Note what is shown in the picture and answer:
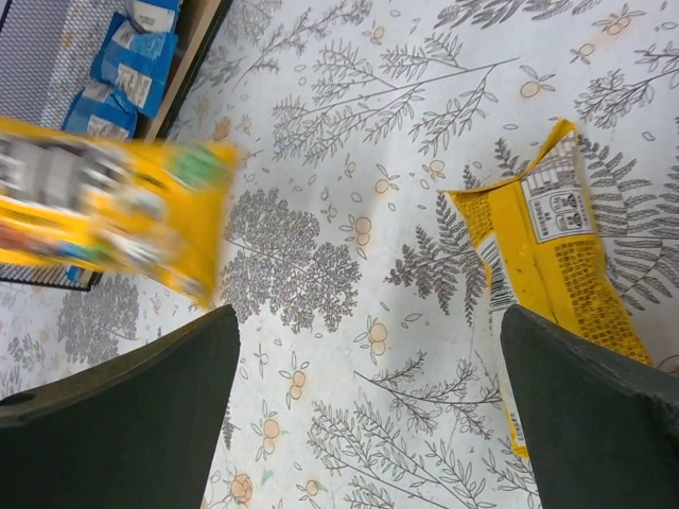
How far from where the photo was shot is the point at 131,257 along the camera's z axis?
0.519ft

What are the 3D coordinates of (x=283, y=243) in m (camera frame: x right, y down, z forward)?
(-0.035, -0.007, 0.294)

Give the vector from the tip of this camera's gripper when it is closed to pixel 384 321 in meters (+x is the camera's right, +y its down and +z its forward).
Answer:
(0.014, 0.015, 0.088)

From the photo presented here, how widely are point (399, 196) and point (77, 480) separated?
198 millimetres

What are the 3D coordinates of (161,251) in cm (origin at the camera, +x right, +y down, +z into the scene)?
(-5.9, -0.1, 15.7)

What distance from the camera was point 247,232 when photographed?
31.7 centimetres

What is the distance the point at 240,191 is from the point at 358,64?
119mm

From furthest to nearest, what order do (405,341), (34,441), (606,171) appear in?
(405,341) → (606,171) → (34,441)

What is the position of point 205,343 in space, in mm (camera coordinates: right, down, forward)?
(-35, 23, 122)

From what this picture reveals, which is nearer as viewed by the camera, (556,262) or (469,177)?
(556,262)

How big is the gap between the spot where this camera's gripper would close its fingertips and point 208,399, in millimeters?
54

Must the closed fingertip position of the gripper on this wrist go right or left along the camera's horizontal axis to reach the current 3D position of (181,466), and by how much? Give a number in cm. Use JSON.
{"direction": "left", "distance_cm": 4.6}

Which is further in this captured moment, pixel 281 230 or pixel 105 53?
pixel 105 53

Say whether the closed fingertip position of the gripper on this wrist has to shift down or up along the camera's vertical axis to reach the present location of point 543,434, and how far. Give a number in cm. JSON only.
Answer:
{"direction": "down", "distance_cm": 2.5}

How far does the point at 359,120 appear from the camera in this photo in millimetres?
271

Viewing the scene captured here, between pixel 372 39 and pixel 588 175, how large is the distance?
0.513ft

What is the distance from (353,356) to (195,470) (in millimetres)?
137

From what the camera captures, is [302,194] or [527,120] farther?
[302,194]

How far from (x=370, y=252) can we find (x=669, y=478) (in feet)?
0.636

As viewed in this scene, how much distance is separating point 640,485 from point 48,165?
182 mm

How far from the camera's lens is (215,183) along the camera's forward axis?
15.9cm

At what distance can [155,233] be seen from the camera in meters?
0.156

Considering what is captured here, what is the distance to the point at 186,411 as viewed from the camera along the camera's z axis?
0.361ft

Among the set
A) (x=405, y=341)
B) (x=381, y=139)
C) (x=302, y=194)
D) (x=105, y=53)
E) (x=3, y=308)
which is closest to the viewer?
(x=405, y=341)

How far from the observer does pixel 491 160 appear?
0.214 meters

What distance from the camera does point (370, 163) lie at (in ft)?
0.853

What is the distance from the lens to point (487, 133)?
21.8cm
